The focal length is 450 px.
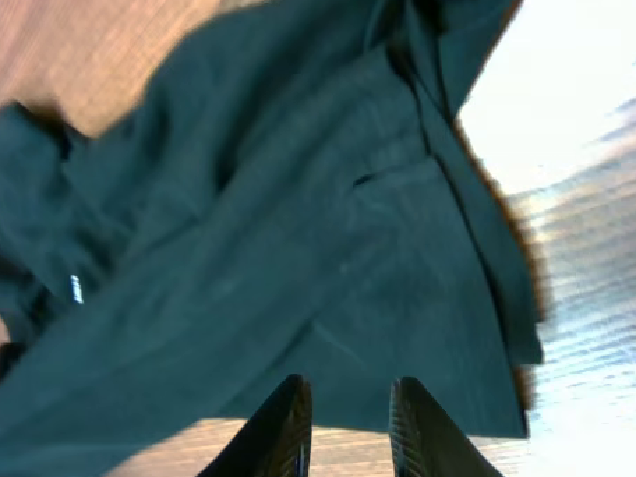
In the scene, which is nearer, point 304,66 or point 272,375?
point 304,66

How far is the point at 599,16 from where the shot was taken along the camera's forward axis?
14.1cm

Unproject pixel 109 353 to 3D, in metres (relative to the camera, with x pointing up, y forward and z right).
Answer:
(-0.071, 0.286, -0.127)

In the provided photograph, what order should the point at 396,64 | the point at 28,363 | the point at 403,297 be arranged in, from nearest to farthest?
the point at 396,64
the point at 403,297
the point at 28,363

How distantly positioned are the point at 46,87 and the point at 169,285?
0.181 m

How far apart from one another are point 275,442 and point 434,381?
0.158 metres

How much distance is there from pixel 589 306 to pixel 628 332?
0.054 feet

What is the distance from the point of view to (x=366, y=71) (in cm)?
17.6

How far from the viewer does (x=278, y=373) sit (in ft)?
0.837

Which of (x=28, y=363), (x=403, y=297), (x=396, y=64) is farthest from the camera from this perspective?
(x=28, y=363)

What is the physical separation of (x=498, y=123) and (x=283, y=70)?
8.9 cm

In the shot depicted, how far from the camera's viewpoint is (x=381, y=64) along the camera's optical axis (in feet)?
0.566

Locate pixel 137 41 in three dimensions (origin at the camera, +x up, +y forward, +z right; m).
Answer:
(0.111, 0.260, -0.101)

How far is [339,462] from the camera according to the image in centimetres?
26.9

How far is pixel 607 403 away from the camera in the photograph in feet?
0.570

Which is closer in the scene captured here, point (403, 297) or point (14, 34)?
point (403, 297)

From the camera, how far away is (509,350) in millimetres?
187

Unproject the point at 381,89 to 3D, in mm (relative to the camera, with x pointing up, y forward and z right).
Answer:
(59, 177, 25)

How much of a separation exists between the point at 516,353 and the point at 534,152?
3.30 inches

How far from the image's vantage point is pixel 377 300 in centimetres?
21.1

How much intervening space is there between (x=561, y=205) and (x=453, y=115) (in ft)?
0.175

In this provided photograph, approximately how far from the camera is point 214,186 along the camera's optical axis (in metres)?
0.215

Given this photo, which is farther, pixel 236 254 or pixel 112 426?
pixel 112 426
